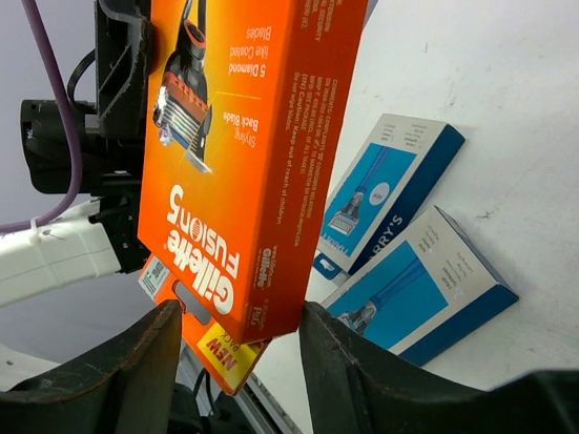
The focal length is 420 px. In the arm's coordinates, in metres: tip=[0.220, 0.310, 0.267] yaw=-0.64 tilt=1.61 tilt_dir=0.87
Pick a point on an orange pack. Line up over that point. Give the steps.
Orange pack: at (250, 76)
Where the gripper would land: (232, 302)
Offset right in the image ≈ 0.061 m
Offset up in the image ≈ 0.025 m
Image right, in the arm's axes = (cos(yaw), sin(yaw)) = (cos(-0.64), sin(-0.64)) = (0.802, -0.597)
Image up, in the arm's axes = (-sin(yaw), cos(yaw)) = (0.597, 0.802)
Move = offset right × image right + offset up × image up = 0.061 × (0.802, -0.597) + 0.025 × (0.597, 0.802) = (0.064, -0.016) m
Target = tip + move = (0.220, 0.310) + (0.064, -0.016) = (0.284, 0.294) m
Distance to move = √(0.064² + (-0.016)²) = 0.066 m
Lined up before the move (within 0.02 m)? 0.066 ≥ 0.02, so no
